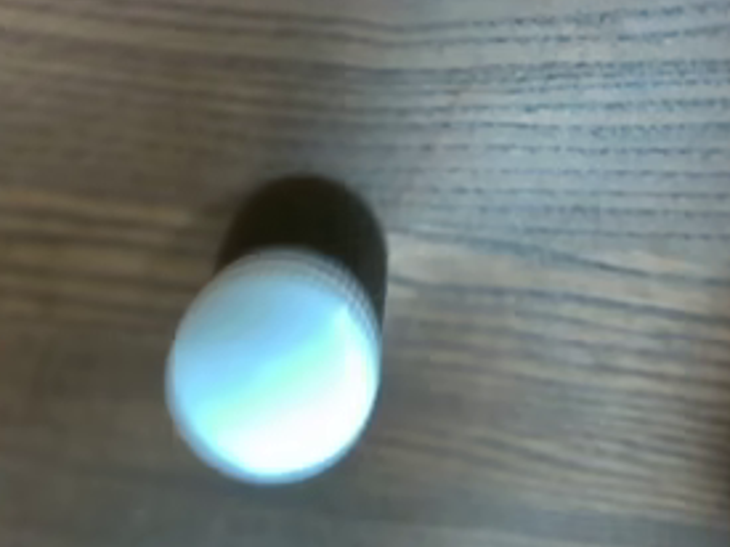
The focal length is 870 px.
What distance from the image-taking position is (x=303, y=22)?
0.219 metres

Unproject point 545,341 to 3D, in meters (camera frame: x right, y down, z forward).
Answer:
(0.048, 0.018, 0.229)

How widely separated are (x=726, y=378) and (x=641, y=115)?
0.074 metres

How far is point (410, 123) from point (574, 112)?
42 millimetres

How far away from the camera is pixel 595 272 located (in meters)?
0.227

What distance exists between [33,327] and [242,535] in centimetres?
8.0

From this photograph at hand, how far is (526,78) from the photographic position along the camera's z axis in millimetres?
221

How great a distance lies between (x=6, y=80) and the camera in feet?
0.723

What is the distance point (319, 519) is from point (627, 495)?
0.085m

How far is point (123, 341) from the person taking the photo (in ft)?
0.749

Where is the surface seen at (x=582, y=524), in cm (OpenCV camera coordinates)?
(6.0, 6.9, 23.5)

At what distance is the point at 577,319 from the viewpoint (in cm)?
22.8

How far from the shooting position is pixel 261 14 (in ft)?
0.717

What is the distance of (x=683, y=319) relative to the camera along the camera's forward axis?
22.9 centimetres

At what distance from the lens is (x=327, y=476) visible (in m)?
0.233

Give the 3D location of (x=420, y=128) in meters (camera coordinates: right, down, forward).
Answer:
(0.014, -0.037, 0.222)

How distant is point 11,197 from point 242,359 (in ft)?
0.424
